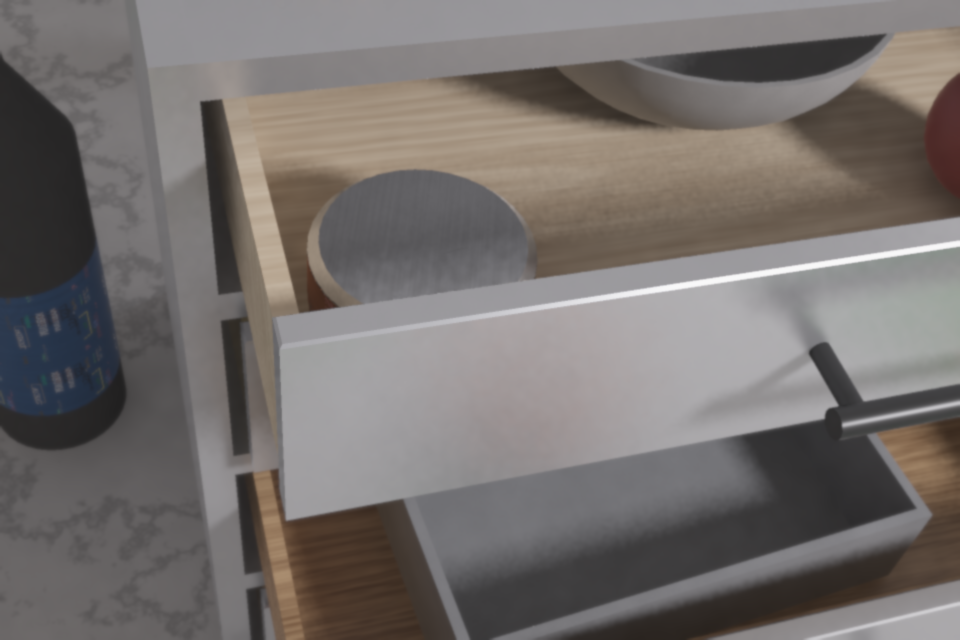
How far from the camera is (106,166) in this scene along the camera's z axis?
0.996 meters

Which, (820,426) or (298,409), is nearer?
(298,409)

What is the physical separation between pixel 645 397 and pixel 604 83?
0.522 feet

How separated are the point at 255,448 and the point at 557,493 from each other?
0.210m

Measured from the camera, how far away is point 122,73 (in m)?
1.075

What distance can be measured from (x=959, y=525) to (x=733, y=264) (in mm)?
401

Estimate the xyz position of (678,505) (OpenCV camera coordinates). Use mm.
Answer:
(112, 105, 678)

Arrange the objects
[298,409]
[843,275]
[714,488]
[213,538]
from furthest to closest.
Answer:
[714,488] → [213,538] → [843,275] → [298,409]

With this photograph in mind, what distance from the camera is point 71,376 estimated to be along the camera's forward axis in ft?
2.509

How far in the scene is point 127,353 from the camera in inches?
34.35

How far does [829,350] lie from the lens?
40.8 centimetres

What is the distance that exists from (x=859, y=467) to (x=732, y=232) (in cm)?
21.5

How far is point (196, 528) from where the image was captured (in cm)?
78.5

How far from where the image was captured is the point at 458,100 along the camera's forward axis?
0.551 m

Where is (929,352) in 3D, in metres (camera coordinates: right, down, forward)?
(0.163, 0.012, 0.436)

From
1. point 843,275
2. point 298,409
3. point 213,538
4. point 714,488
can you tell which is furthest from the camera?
point 714,488

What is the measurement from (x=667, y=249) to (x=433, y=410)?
166 millimetres

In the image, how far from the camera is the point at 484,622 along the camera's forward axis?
0.620 metres

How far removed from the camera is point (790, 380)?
424 millimetres

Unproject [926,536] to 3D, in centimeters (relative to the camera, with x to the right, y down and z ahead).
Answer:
(25.4, 12.3, 68.5)

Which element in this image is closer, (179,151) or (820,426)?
(179,151)

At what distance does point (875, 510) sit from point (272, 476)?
0.331 m

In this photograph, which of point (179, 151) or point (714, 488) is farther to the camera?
point (714, 488)
